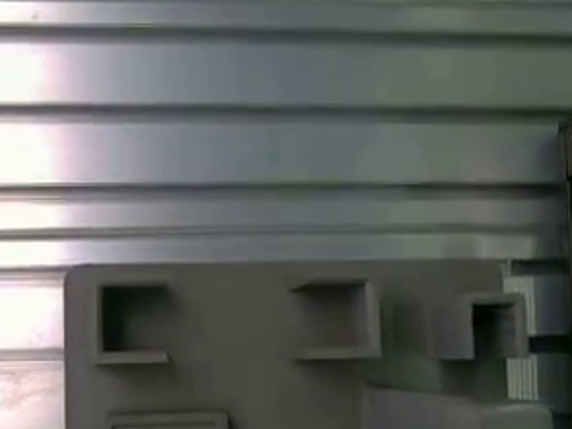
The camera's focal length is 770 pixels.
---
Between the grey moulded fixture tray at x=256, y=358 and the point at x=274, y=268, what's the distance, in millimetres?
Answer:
44mm.
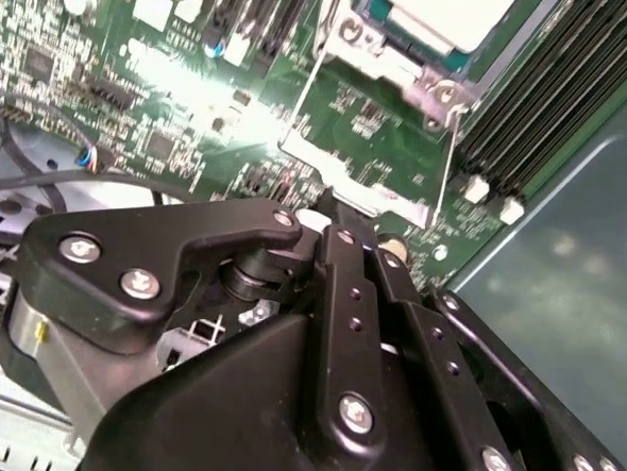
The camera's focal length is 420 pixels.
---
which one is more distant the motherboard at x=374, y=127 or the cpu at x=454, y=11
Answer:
The motherboard.
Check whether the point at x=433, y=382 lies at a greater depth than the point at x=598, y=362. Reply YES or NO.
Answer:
NO.
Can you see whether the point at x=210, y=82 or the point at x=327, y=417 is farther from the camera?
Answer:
The point at x=210, y=82.
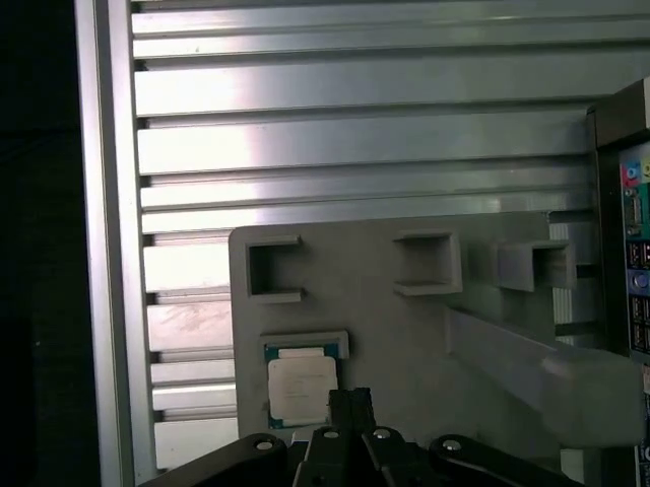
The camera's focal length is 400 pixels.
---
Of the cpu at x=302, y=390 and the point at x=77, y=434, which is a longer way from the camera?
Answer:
The point at x=77, y=434.
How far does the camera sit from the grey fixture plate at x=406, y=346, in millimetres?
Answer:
270mm.
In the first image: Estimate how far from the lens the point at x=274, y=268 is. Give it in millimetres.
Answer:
375mm.
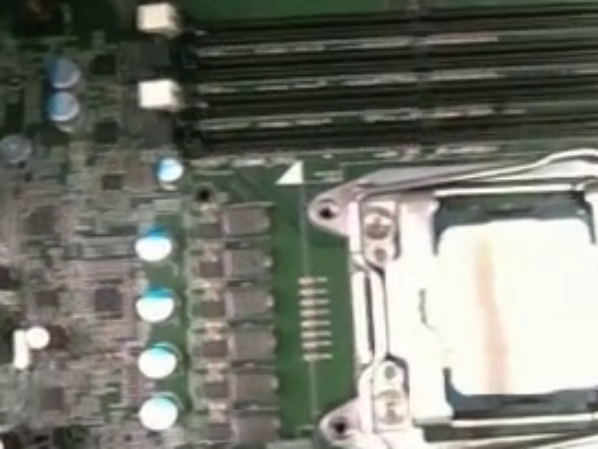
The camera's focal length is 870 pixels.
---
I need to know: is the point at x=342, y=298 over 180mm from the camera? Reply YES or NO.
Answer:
YES.
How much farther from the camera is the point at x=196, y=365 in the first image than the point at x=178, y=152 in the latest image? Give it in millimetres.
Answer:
134mm.
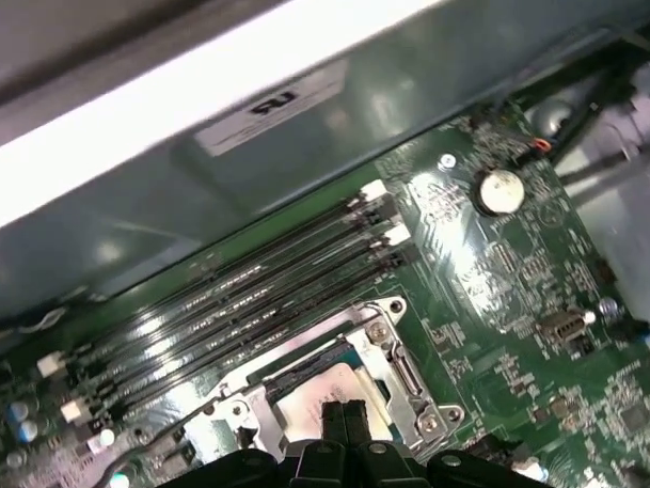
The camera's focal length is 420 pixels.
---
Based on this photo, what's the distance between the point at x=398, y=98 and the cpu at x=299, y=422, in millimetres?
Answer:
135mm.
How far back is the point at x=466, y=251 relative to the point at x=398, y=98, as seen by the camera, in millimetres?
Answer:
76mm.
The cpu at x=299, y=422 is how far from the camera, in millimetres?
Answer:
178mm.
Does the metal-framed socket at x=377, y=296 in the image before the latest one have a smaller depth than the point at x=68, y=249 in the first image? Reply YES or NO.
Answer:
YES.
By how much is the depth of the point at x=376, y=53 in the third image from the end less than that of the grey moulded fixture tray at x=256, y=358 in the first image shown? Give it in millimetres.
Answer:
90mm.
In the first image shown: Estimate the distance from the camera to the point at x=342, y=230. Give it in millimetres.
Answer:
392mm.
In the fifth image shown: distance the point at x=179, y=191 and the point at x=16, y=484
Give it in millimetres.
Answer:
173mm.
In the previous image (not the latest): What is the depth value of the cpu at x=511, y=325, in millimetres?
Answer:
221mm.
